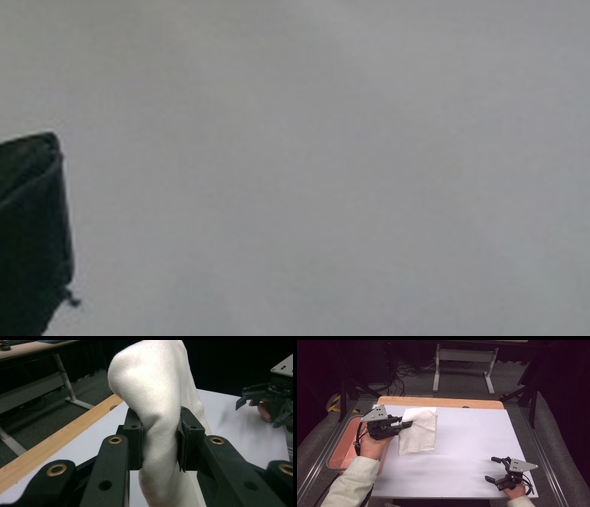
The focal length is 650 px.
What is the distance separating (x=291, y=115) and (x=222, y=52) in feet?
0.16

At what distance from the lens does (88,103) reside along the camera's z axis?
231 millimetres

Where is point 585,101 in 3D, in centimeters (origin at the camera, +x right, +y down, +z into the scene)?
(9.9, -2.3, 21.6)

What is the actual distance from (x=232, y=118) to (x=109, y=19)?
92 mm

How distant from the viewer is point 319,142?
208 millimetres

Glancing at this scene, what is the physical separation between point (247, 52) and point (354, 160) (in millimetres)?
74

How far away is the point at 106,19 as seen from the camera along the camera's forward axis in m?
0.28

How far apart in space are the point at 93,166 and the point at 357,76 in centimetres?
9.6

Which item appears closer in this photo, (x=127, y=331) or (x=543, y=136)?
(x=127, y=331)

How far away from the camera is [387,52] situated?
0.800 feet

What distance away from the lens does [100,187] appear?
19.9 cm

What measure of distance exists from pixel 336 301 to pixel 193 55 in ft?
0.41

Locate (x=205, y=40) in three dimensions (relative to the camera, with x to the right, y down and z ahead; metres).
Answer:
(-0.036, -0.051, 0.257)

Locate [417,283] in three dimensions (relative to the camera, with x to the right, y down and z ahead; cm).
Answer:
(3.1, 2.9, 16.6)

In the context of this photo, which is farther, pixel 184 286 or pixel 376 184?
pixel 376 184

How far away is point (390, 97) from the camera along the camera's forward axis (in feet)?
0.73

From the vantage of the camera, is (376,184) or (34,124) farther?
(34,124)

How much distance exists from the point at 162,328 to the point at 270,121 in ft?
0.27

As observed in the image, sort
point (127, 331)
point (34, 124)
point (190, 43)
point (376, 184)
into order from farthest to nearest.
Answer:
1. point (190, 43)
2. point (34, 124)
3. point (376, 184)
4. point (127, 331)

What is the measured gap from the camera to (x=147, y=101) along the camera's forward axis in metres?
0.23

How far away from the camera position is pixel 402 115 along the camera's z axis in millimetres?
216

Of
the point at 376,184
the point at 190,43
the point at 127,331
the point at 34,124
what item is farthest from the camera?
the point at 190,43

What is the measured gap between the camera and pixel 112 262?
17.8 centimetres
